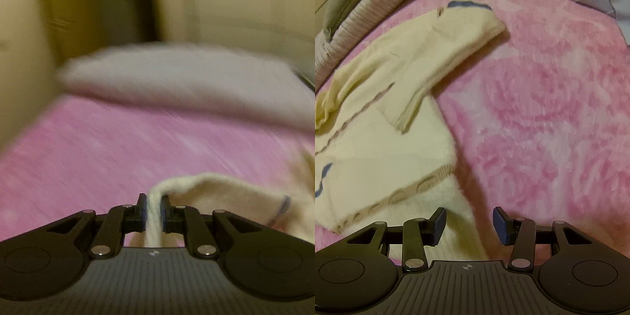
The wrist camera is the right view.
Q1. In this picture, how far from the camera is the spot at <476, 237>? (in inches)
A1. 6.3

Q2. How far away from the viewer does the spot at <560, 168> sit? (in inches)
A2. 6.8

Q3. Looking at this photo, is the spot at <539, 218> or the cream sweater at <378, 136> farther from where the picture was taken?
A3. cream sweater at <378, 136>

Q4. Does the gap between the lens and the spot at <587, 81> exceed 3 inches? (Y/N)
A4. Y.

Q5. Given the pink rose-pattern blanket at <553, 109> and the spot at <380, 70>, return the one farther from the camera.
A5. spot at <380, 70>

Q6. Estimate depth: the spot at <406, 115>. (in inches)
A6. 9.2

